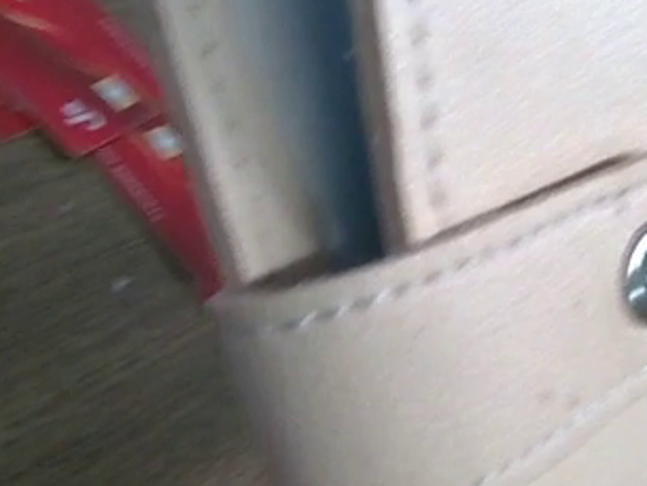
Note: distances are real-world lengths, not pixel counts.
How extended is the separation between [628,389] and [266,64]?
4.3cm

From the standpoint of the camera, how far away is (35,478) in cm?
19.6

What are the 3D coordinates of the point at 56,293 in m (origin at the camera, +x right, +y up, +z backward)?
(-0.068, -0.014, -0.227)

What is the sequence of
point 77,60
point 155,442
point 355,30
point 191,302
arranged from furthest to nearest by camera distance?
1. point 77,60
2. point 191,302
3. point 155,442
4. point 355,30

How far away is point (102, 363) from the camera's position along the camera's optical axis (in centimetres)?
22.3

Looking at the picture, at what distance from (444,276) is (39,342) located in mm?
175

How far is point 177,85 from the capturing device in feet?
0.213

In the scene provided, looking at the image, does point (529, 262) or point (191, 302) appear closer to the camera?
point (529, 262)

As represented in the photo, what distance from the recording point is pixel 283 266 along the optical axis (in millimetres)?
67

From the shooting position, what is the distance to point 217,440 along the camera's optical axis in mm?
229

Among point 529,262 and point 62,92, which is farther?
point 62,92

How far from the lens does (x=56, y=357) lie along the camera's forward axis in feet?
0.711

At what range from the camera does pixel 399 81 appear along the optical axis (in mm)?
60

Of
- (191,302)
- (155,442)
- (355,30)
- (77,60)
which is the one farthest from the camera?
(77,60)

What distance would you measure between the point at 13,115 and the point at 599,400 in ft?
0.708

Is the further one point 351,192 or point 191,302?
point 191,302

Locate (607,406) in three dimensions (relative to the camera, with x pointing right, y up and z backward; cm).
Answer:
(2.6, -1.5, -7.2)

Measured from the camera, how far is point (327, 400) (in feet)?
0.201

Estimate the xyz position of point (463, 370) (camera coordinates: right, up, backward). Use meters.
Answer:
(0.011, -0.010, -0.062)

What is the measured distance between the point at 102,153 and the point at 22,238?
0.138ft

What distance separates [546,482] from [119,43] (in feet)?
0.829

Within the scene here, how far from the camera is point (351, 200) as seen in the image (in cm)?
6.8
